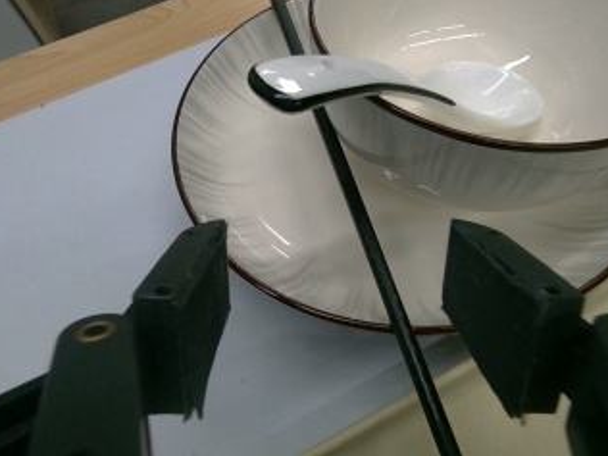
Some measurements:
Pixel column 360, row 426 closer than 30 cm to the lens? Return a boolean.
true

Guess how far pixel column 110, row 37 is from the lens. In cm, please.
About 28.9 cm from the camera.

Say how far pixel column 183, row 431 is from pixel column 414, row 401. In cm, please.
I get 7.6 cm.

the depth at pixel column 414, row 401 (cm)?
Its depth is about 12.7 cm.

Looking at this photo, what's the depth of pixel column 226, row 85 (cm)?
Approximately 19.2 cm.

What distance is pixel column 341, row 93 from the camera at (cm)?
The depth is 9.3 cm.

